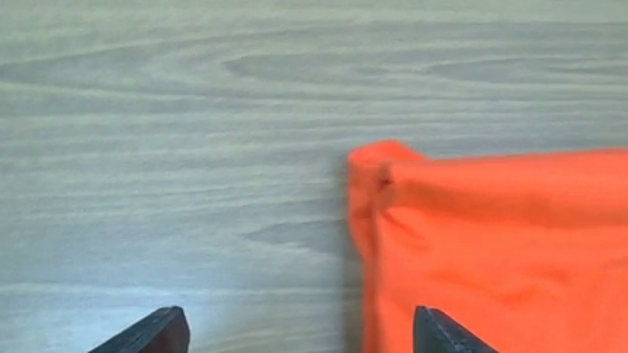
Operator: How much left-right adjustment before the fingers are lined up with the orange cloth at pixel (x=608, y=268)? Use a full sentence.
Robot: The TCP must translate sideways to align with the orange cloth, by 15.5 cm right.
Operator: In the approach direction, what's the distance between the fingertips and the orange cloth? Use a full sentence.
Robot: The approach-axis offset between the TCP and the orange cloth is 9.9 cm.
